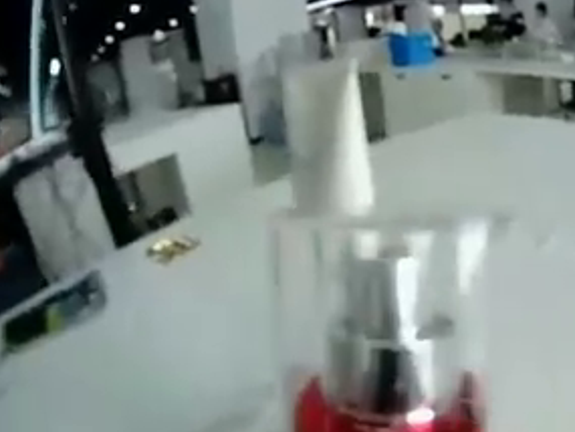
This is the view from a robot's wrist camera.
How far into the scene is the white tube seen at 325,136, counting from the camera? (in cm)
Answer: About 17 cm.
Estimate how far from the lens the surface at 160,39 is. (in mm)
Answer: About 5138 mm.
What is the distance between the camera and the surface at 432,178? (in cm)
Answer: It's 56 cm away.
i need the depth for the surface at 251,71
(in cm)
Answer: Roughly 433 cm from the viewpoint.
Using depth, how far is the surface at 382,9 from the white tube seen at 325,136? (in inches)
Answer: Approximately 238 in.
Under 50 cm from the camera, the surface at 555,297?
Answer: Yes
